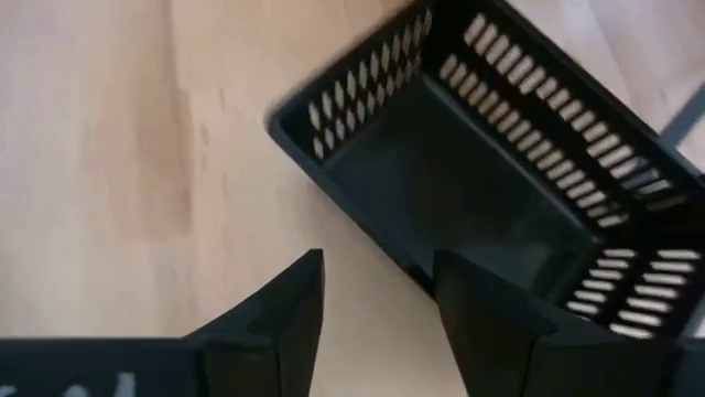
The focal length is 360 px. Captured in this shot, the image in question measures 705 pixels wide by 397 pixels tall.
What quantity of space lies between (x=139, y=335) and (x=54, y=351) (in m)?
0.13

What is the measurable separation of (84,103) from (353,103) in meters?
0.13

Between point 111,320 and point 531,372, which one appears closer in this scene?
point 531,372

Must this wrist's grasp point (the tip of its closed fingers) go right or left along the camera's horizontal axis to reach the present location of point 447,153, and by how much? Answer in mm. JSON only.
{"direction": "right", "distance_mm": 41}

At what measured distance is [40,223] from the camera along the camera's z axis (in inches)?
6.03

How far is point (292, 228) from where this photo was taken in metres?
0.17

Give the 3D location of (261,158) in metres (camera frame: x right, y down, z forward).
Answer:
(-0.043, -0.021, 0.175)

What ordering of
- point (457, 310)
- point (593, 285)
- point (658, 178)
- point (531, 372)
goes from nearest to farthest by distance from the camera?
point (531, 372) < point (457, 310) < point (658, 178) < point (593, 285)

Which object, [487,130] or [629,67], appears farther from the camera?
[629,67]

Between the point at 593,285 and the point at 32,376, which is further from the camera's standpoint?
the point at 593,285

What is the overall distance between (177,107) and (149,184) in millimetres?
41

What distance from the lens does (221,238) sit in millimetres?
162

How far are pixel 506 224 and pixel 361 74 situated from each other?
0.10 meters

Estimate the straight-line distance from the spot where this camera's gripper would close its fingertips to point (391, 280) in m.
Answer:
0.06

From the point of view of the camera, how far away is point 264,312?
6.5 cm

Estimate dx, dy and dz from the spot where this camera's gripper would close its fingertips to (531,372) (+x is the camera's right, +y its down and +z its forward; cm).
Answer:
(2.0, 1.0, -4.9)

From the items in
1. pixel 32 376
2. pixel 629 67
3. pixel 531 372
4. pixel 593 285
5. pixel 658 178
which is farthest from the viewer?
pixel 629 67

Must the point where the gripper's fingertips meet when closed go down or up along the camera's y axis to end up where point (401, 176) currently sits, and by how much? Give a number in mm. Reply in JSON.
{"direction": "up", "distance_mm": 31}

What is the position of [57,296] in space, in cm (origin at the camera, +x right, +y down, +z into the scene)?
(-12.1, 3.9, 14.7)

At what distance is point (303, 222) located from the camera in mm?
169

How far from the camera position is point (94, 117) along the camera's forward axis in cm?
16.9

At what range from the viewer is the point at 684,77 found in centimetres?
22.8

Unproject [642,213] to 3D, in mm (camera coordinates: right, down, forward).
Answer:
(133, 5, 160)

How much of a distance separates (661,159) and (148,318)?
219 mm

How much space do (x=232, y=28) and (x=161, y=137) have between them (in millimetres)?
72

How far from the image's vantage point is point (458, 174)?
18.5 cm

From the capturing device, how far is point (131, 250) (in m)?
0.15
